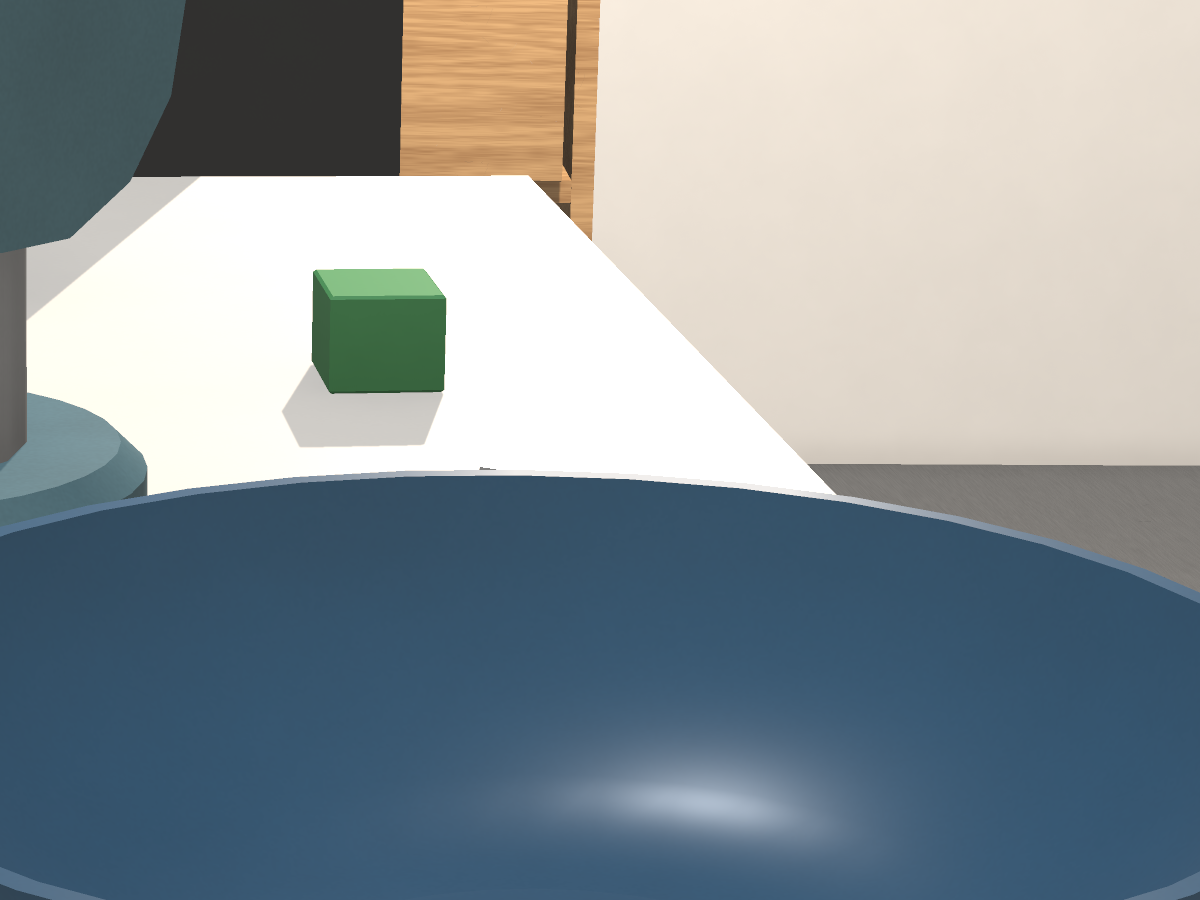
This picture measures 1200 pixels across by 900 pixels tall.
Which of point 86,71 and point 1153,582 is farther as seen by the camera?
point 86,71

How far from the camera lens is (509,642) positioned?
52.2 cm

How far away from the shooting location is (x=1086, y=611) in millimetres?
496

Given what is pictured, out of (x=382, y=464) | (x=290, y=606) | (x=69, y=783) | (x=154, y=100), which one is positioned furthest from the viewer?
(x=382, y=464)

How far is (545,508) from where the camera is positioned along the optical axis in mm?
528

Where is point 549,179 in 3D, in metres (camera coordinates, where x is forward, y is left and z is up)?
(2.733, 0.036, 0.192)

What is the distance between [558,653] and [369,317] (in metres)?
0.240

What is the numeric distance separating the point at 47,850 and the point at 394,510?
7.9cm

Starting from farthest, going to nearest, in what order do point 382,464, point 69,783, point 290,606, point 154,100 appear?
point 382,464 > point 154,100 > point 290,606 > point 69,783

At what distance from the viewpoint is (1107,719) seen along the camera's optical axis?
1.594 feet

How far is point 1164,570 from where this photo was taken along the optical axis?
3595mm

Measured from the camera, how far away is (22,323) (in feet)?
1.863

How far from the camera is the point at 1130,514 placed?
3782 millimetres

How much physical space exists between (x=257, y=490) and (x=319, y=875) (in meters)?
0.057

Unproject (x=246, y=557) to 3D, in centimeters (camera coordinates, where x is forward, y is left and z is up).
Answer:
(51.5, 4.7, -1.4)

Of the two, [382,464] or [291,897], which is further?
[382,464]

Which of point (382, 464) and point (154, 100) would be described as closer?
point (154, 100)

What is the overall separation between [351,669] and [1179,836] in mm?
118

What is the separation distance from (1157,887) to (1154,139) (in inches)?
137.04

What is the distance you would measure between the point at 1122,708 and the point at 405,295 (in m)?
0.294

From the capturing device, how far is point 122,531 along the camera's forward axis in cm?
50.5

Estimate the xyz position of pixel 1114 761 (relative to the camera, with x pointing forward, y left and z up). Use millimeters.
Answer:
(481, -64, -39)

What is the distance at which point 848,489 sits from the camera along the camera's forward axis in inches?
151.03
